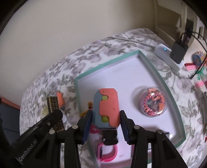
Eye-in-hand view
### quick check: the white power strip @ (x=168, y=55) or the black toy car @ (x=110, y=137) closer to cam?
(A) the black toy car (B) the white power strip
A

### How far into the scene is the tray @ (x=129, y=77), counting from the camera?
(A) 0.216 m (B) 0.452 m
A

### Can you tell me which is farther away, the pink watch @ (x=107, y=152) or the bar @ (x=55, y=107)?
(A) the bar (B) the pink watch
B

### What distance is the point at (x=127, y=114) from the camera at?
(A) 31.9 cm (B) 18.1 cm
B

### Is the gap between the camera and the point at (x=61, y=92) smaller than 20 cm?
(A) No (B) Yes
A

